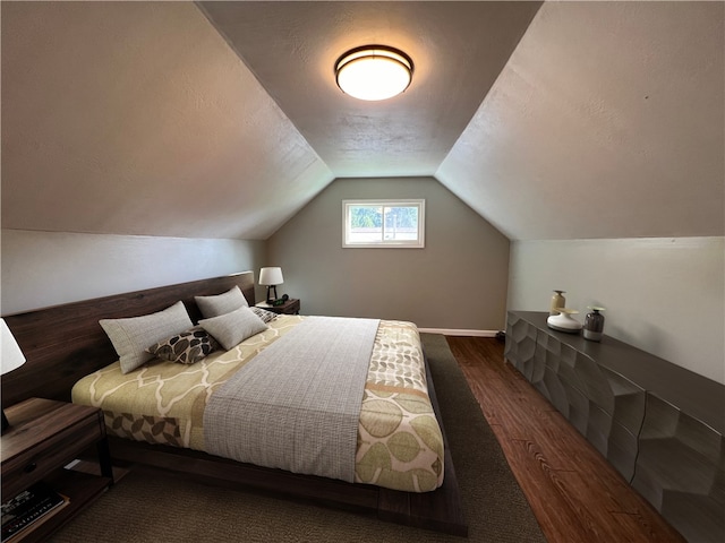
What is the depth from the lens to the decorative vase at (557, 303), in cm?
242.0
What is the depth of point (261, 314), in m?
2.91
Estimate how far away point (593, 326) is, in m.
1.98
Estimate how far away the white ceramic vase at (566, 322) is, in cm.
223.0
